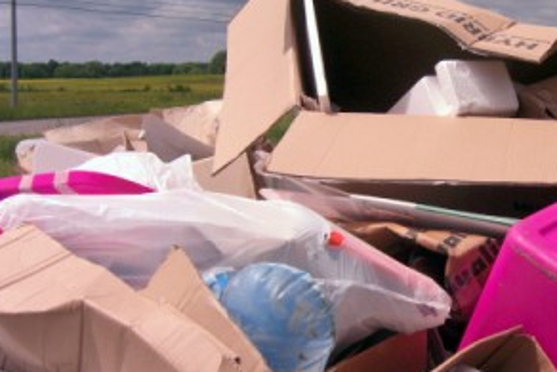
Work out how far the plastic water bottle @ column 281, row 319 is from the white foam block @ column 477, row 88.
(a) 0.34 m (b) 0.72 m (c) 0.16 m (d) 1.51 m

(b) 0.72 m

Which is nearest the camera out of the plastic water bottle @ column 281, row 319 and the white plastic bag @ column 145, row 168?
(a) the white plastic bag (b) the plastic water bottle

(b) the plastic water bottle

